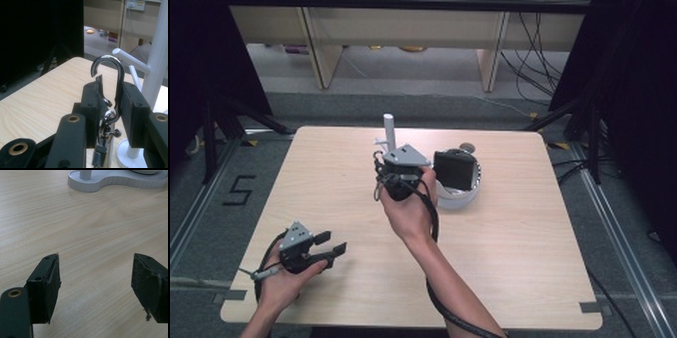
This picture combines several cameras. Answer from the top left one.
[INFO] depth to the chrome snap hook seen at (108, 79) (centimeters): 46.4
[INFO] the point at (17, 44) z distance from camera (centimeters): 119.6
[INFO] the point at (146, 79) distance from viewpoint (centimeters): 16.2
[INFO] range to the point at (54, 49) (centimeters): 145.9
